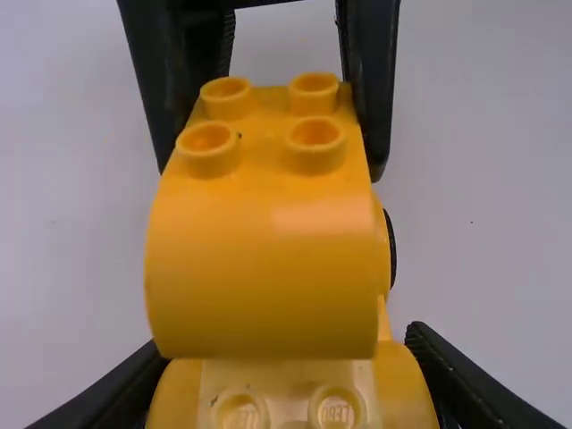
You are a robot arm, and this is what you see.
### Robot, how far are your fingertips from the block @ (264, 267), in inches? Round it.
2 in

